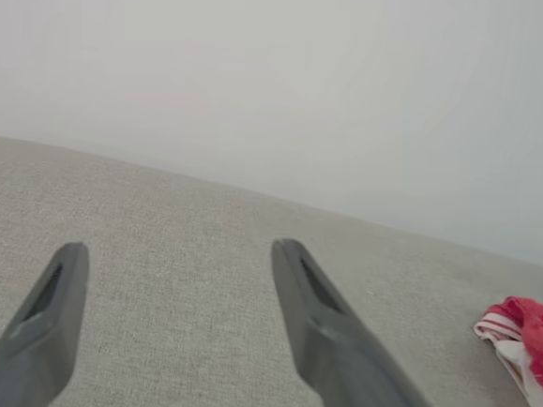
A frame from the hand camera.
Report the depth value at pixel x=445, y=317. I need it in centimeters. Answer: 39 centimeters
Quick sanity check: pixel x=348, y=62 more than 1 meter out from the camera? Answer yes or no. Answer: No
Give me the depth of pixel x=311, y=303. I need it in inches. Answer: 3 inches
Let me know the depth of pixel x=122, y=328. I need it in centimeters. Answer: 27 centimeters
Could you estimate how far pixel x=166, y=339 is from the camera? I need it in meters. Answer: 0.28 meters
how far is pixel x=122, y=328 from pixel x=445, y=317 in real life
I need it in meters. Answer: 0.25 meters
